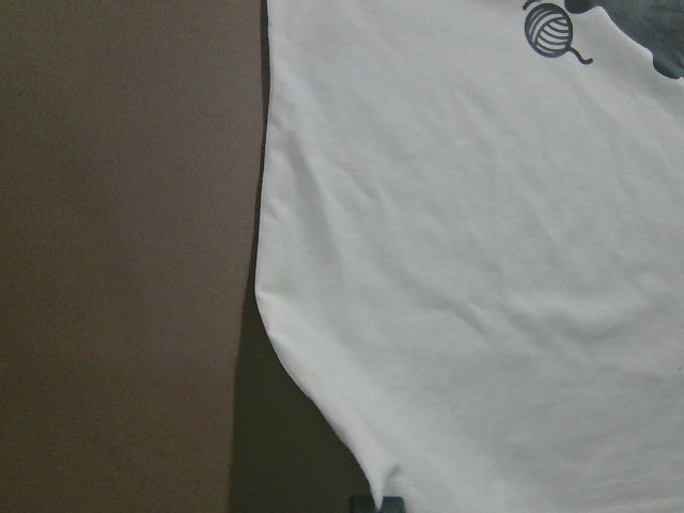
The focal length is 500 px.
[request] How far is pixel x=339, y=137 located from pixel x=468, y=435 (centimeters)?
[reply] Best guess: 15.4 centimeters.
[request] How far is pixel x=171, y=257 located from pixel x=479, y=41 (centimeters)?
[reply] Best guess: 19.4 centimeters.
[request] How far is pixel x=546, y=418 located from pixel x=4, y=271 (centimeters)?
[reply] Best guess: 25.0 centimeters.
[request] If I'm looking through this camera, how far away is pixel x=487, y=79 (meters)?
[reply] The depth is 0.264 meters.
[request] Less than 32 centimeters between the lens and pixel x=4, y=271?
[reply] Yes.
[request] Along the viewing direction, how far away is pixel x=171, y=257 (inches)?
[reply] 8.3 inches or so.
